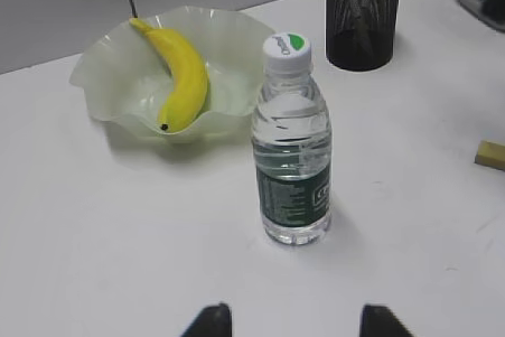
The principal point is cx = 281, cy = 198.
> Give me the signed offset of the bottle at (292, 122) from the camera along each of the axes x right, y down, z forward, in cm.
(0.8, -5.0, 36.8)
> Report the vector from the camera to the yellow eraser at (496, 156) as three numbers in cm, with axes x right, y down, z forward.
(19.3, -3.6, 49.6)
